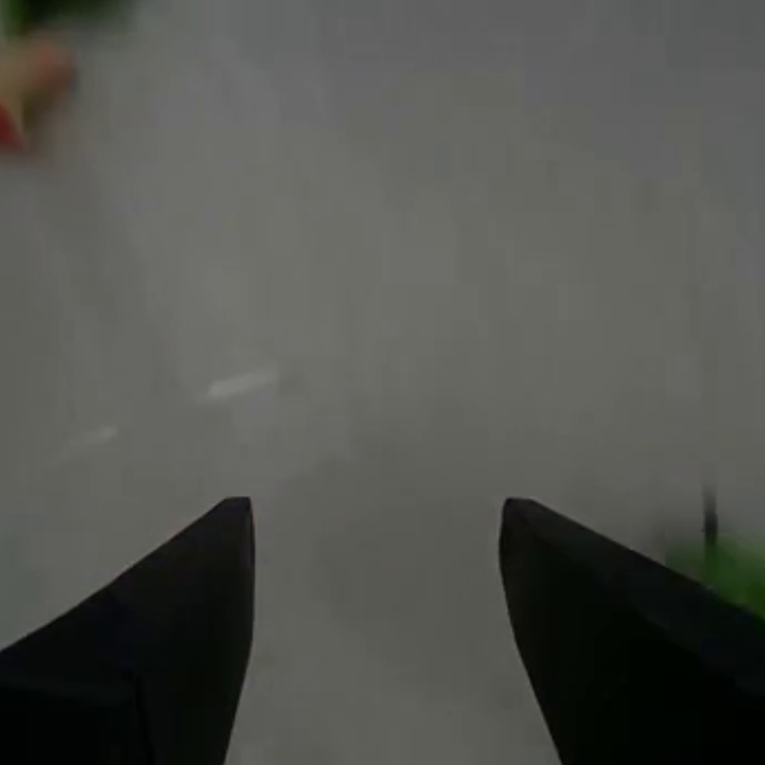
Question: How far from the tips of my gripper is the red radish?
Answer: 16.3 cm

